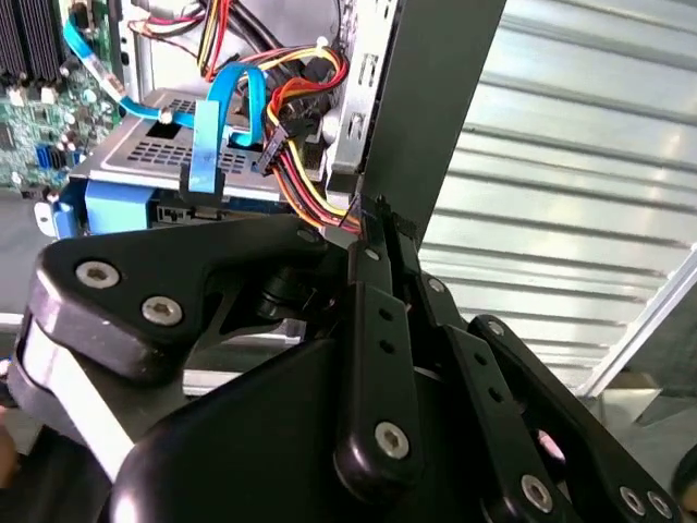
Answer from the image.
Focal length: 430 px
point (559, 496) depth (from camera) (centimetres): 7
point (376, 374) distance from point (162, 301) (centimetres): 4
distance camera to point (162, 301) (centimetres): 7
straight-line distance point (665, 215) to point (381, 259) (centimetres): 44
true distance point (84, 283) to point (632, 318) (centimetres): 60
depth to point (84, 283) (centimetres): 7
